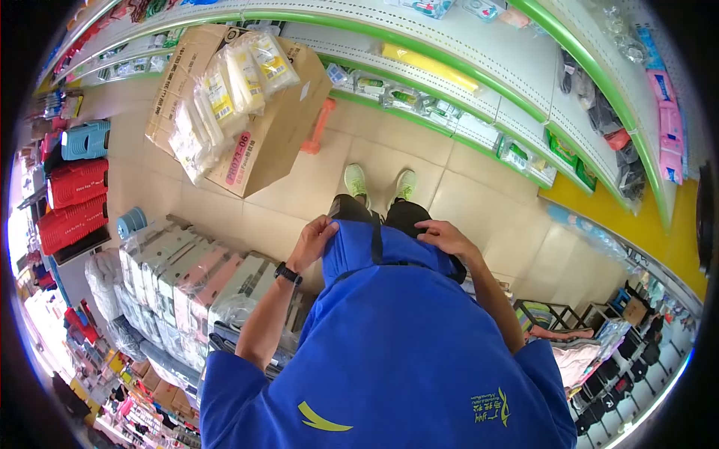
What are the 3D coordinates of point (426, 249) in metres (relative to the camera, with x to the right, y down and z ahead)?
(0.136, 0.064, 0.494)

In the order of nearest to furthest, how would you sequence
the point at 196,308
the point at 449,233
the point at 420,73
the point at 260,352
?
the point at 260,352, the point at 449,233, the point at 420,73, the point at 196,308

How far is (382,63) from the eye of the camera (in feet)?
2.32

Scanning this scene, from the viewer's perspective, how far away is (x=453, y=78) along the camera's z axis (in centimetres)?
70.5

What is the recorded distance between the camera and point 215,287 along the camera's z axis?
1.15 meters

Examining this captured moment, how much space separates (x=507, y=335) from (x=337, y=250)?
39.6 cm

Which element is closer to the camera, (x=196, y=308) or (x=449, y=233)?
(x=449, y=233)

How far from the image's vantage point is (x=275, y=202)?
1.54 metres

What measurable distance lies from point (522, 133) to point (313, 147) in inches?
42.39

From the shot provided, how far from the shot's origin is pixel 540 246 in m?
1.74

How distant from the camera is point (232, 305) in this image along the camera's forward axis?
1.00 m

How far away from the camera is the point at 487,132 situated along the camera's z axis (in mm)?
1177

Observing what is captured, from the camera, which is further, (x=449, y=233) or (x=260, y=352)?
(x=449, y=233)

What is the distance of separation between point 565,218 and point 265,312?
1.94 m

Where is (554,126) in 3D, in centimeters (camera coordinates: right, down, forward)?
(55.5, -27.5, 45.7)

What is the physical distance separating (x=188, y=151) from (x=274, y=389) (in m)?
0.53

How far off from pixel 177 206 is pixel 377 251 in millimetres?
1958

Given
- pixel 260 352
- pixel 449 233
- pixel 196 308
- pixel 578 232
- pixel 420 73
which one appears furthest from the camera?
pixel 578 232

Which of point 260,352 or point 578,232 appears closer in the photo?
point 260,352

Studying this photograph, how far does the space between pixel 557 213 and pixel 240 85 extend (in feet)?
6.86

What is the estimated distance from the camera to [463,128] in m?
1.18

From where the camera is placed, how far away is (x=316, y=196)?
1.50 meters

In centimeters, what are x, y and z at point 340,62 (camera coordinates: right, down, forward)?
(-9.1, -61.1, 73.1)
